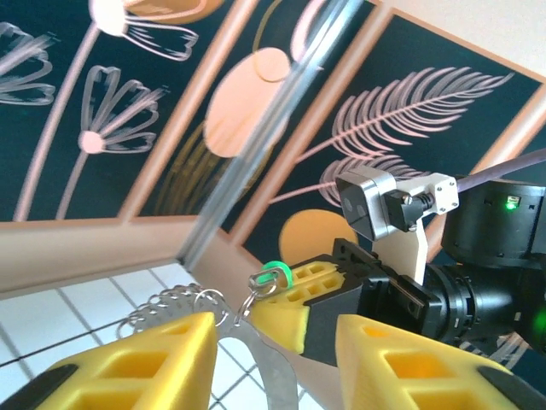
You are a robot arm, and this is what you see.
Operator: What's the distance to the key at 277,275 from the camera position?
(a) 5.4 inches (b) 3.4 inches (c) 8.5 inches (d) 2.1 inches
Robot: (c) 8.5 inches
Operator: What's the distance to the surface at 461,363 from the camera position?
(a) 2.6 inches (b) 5.4 inches (c) 0.6 inches (d) 1.2 inches
Robot: (a) 2.6 inches
Operator: What's the distance to the aluminium corner post at 256,145 from the camera position?
(a) 58.0 inches (b) 31.2 inches
Robot: (b) 31.2 inches
Operator: What's the distance to the surface at 398,102 from the camera position?
(a) 45.2 inches (b) 27.0 inches
Robot: (b) 27.0 inches
Operator: What's the distance to the surface at 538,252 from the camera position?
(a) 9.4 inches (b) 18.0 inches
Robot: (a) 9.4 inches
Operator: What's the distance to the surface at 63,155 from the camera position?
(a) 17.5 inches (b) 8.7 inches
Robot: (a) 17.5 inches
